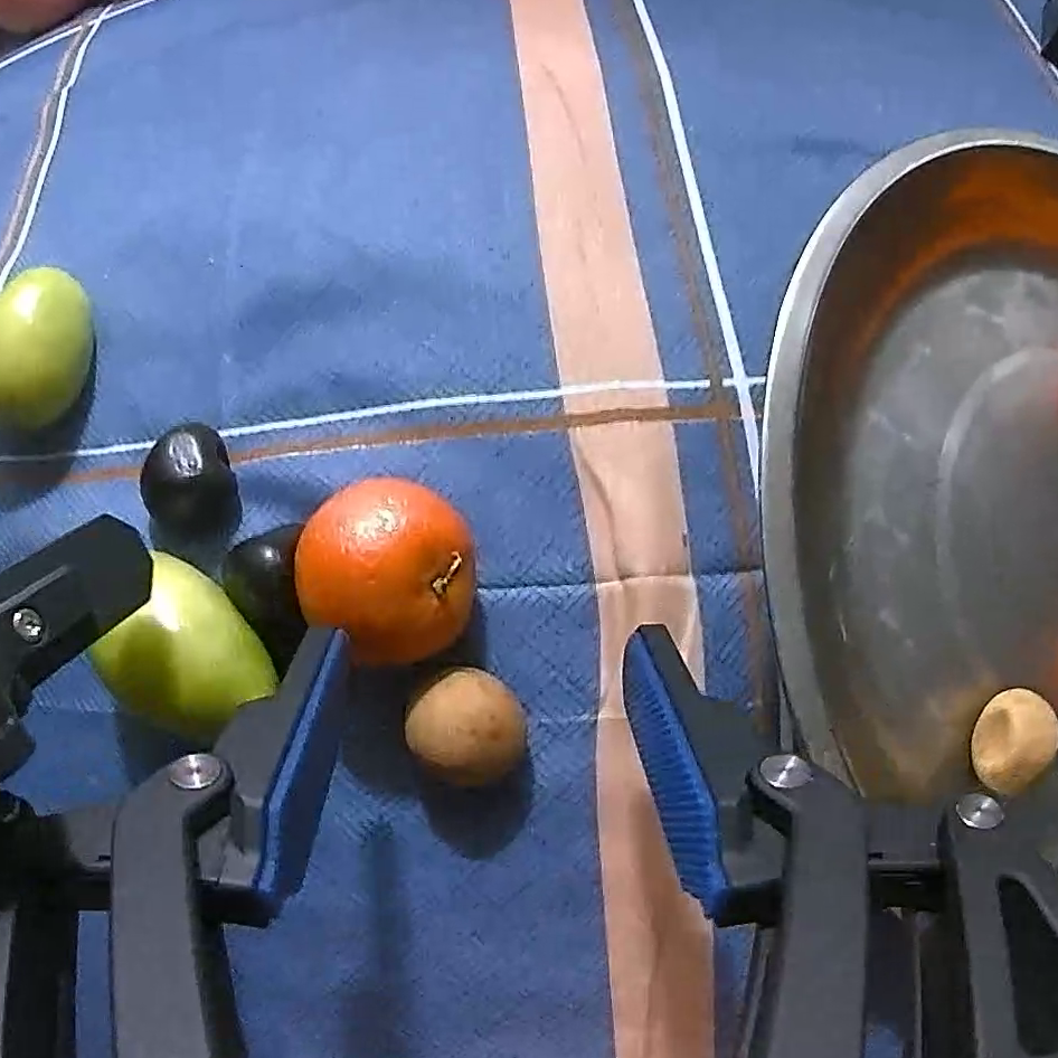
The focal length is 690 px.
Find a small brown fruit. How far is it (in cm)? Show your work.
Location: (465, 727)
Edge pixels: (403, 727), (527, 727)
Apparent size = 527 - 403 = 124 px
Physical size ≈ 2.6 cm
Depth = focal length × physical size / apparent size = 690 × 2.6 / 124 = 14.5 cm
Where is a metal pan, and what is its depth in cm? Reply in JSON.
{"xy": [776, 425], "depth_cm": 12.9}
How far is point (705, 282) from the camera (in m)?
0.17
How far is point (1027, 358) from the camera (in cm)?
15.8
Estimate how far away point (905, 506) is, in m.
0.15
